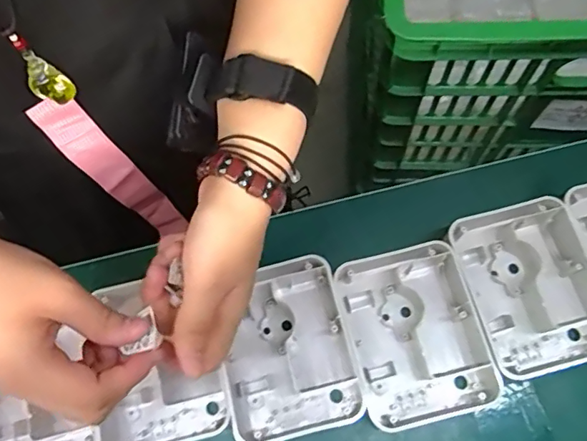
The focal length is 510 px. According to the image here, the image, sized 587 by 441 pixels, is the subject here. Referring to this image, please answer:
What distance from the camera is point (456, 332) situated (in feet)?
1.373

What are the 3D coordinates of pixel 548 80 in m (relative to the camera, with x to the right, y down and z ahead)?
(0.251, -0.138, 0.497)

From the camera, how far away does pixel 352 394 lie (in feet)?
1.328

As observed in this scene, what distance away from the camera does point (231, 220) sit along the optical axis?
27.0 centimetres

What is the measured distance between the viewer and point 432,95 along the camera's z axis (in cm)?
53.2

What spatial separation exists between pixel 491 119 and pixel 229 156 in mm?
402

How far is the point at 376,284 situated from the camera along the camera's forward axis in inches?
16.82

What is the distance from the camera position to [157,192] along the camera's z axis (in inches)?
18.52

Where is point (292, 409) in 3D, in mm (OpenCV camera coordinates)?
(-1, 150, 404)

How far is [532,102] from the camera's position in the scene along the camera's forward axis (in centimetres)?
54.4

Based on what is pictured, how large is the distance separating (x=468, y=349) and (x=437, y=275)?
0.210 ft

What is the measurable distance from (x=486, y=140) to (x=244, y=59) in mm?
429

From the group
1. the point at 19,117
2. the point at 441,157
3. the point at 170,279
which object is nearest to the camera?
the point at 170,279

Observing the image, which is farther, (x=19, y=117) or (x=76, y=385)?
(x=19, y=117)

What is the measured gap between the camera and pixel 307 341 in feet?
1.386

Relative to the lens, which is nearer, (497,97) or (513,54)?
(513,54)

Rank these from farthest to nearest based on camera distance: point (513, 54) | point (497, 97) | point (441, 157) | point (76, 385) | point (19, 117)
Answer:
point (441, 157)
point (497, 97)
point (513, 54)
point (19, 117)
point (76, 385)

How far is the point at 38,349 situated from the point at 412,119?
1.490ft

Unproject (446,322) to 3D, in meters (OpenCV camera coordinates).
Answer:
(0.127, 0.085, 0.420)

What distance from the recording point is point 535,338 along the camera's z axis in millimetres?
406

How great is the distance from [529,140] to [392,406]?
1.278 ft

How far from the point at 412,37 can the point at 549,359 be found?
288 millimetres
